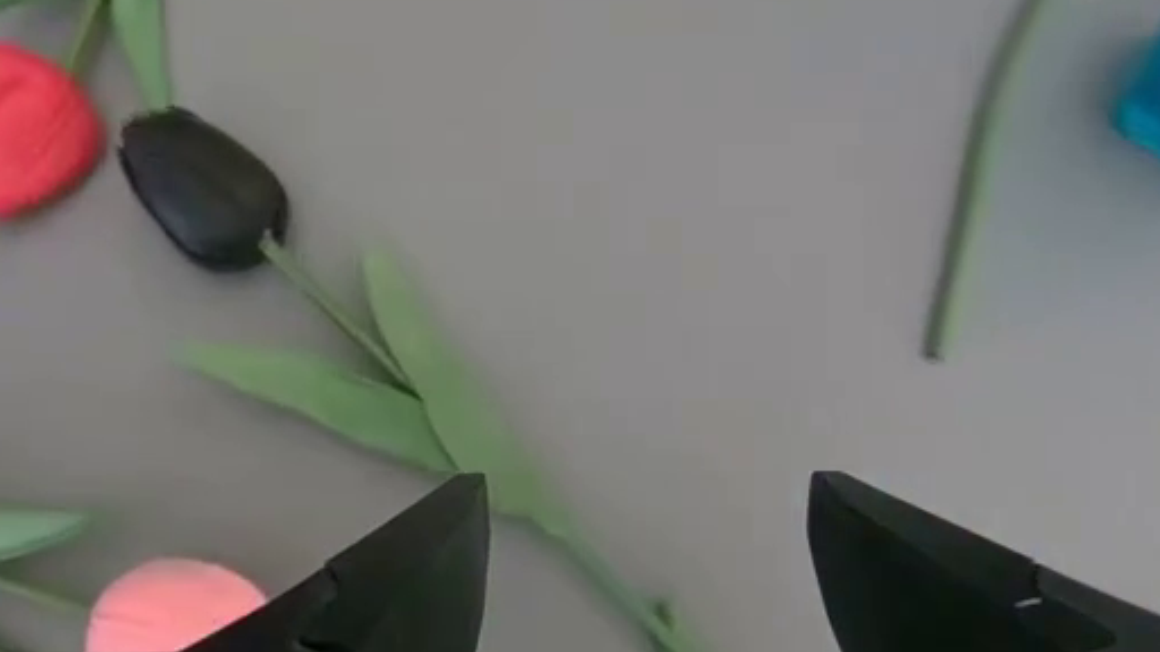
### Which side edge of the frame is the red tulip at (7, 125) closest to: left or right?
left

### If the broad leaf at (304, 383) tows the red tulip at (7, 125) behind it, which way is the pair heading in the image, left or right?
right

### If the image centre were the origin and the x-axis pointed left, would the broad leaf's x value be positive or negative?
positive

